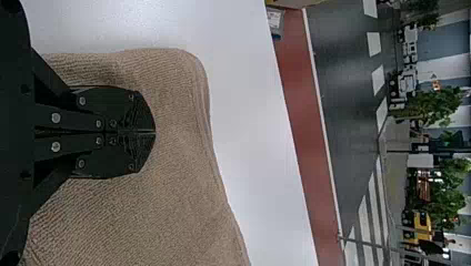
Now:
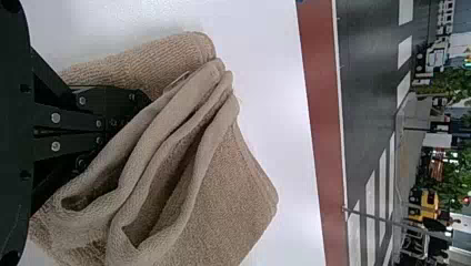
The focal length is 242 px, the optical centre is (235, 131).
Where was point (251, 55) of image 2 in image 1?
[231, 112]
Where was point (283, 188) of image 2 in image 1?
[270, 228]
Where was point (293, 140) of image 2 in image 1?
[275, 181]
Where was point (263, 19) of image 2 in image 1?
[240, 79]
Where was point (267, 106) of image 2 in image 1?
[248, 154]
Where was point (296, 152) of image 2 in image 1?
[279, 192]
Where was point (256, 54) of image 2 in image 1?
[235, 110]
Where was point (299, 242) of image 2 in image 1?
out of view
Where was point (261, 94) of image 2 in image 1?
[242, 144]
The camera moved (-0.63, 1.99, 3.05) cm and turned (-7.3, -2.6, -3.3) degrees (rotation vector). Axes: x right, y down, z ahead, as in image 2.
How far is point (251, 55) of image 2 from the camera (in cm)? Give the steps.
Same point in image 1: (231, 112)
Lens distortion: small
Without the rotation = (231, 112) rotated by (7.3, 2.6, 3.3) degrees = (244, 81)
Parallax in y = 81 - 55 = 26 px
Pixels from centre = 81 - 131 = -50 px
Depth = (focal length × move down - pixels from centre × move ahead) / parallax = (242 × 1.99 - (-50) × 3.05) / 26 = (481.58 - (-152.5)) / 26 = 634.08 / 26 = 24.4 cm
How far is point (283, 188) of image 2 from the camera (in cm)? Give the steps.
Same point in image 1: (270, 228)
Lens distortion: small
Without the rotation = (270, 228) rotated by (7.3, 2.6, 3.3) degrees = (275, 196)
Parallax in x = 275 - 283 = -8 px, too small to triangulate
Depth by eye ≈ 31.9 cm
